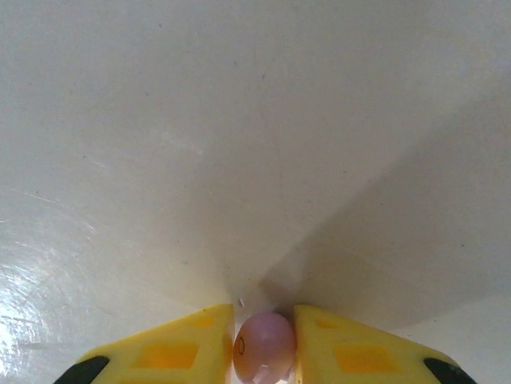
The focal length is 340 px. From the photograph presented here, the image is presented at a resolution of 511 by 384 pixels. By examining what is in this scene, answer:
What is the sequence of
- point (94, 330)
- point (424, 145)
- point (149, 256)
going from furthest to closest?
point (94, 330)
point (149, 256)
point (424, 145)

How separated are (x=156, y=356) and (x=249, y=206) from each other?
0.04 m

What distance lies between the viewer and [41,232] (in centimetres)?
9.1

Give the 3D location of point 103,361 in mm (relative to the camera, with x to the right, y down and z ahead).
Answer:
(-28, 31, 62)

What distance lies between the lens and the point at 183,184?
7.5 centimetres

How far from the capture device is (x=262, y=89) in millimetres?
61

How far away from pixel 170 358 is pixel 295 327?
0.03 m

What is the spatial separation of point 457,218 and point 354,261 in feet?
0.07

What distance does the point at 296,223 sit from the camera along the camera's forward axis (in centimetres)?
7.4

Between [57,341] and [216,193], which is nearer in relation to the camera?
[216,193]

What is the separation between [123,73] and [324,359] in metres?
0.07

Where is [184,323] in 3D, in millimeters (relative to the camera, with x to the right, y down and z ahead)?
(-16, 30, 77)

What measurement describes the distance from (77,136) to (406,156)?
0.07 metres

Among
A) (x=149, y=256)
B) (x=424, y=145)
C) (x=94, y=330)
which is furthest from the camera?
(x=94, y=330)

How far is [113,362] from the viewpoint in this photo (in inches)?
2.42

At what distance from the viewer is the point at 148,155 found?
7.2 cm

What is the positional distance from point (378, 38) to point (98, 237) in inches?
3.06

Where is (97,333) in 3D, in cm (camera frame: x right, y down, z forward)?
(-5.2, 4.6, 11.1)

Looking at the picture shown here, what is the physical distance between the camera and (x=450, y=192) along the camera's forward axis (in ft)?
0.21

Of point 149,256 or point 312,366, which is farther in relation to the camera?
point 149,256

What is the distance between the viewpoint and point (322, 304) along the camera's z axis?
0.281 ft

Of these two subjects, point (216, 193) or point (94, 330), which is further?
point (94, 330)

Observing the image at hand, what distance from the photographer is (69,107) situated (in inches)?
2.75
